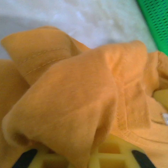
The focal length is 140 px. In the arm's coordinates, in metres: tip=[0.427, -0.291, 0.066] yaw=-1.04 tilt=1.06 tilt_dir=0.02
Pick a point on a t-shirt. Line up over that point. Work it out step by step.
T-shirt: at (78, 98)
Where the gripper would land: (52, 137)
Offset right in the image ≈ -0.028 m (measured parallel to the ground, though from here the point appears right of the landing spot)
Offset up in the image ≈ 0.014 m
Image right, in the arm's axes = (cos(yaw), sin(yaw)) = (cos(-1.04), sin(-1.04)) = (0.506, -0.862)
Image up, in the arm's axes = (-sin(yaw), cos(yaw)) = (0.862, 0.506)
Move = offset right * image right + offset up * image up = -0.028 * (0.506, -0.862) + 0.014 * (0.862, 0.506) = (-0.002, 0.031) m
Goal = tip + move = (0.427, -0.291) + (-0.002, 0.031) = (0.425, -0.260) m
Length of the move = sqrt((-0.002)^2 + 0.031^2) = 0.031 m
Lined up before moving (within 0.02 m)? 0.031 >= 0.02, so no
